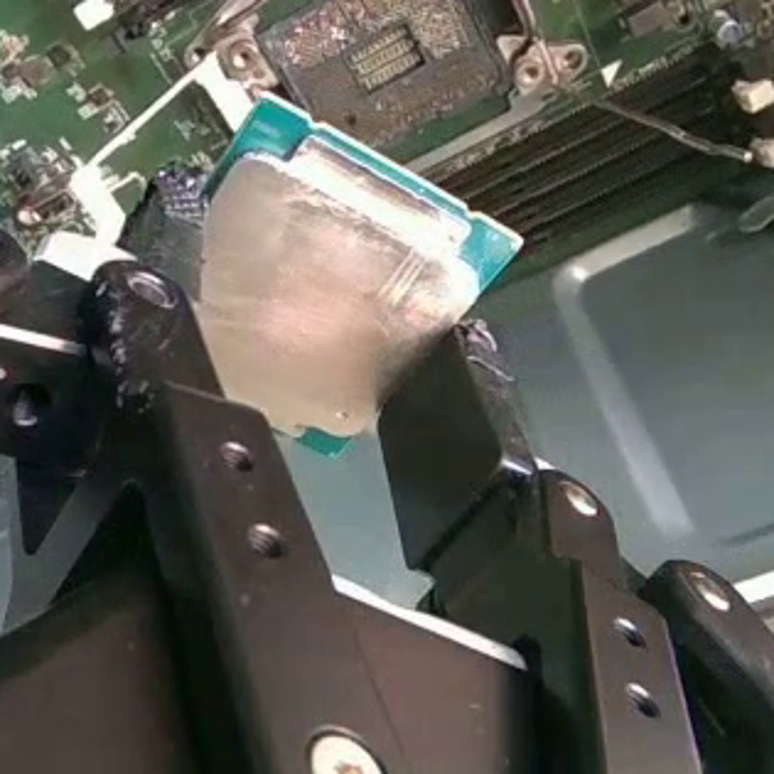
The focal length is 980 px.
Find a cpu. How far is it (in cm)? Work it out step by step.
Location: (330, 278)
Endpoints: (205, 218), (423, 346)
Size in the image = √((423 − 205)² + (346 − 218)²) = 253 px
Real size ≈ 3.9 cm
Distance = focal length × real size / size in the image = 980 × 3.9 / 253 = 15.1 cm
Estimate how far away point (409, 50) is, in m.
0.281
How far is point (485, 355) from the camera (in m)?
0.147
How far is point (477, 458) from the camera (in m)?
0.129
